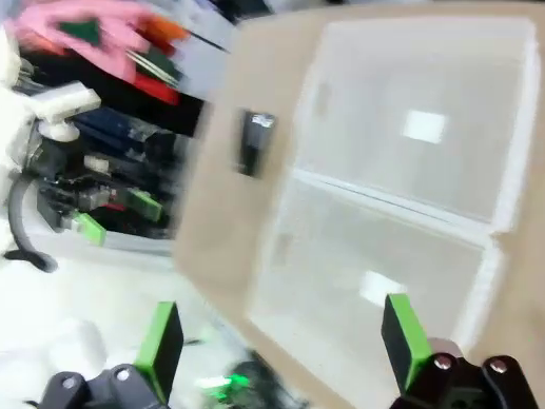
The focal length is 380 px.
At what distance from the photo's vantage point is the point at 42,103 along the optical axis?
0.390m

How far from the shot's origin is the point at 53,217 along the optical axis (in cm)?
38.0

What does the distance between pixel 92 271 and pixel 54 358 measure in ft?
3.543

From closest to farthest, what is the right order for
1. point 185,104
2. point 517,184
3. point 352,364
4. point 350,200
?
point 517,184
point 352,364
point 350,200
point 185,104

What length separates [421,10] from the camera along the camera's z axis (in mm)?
456

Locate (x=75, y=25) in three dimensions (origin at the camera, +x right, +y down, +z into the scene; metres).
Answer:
(-0.852, -0.763, 1.370)

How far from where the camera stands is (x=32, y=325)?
4.006ft

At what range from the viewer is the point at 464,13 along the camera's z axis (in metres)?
0.405

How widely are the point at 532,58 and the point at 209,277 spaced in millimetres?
663

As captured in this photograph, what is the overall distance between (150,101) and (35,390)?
1.457 metres

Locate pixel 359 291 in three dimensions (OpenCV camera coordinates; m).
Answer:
(0.111, 0.111, 0.471)

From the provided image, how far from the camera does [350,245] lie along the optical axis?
49.6 cm

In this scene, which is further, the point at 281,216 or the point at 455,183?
the point at 281,216

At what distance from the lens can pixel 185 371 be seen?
797 mm

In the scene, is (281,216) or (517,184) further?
(281,216)

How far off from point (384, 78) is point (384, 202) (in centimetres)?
17.9

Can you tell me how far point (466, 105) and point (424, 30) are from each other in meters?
0.101

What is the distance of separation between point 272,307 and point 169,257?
162.6cm

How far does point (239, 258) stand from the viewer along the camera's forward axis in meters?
0.681

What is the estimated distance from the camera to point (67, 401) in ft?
0.272

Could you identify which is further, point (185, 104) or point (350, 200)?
point (185, 104)

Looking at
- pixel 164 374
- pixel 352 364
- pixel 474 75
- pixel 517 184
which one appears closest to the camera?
pixel 164 374

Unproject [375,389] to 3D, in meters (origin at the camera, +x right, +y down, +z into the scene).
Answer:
(0.117, 0.211, 0.391)
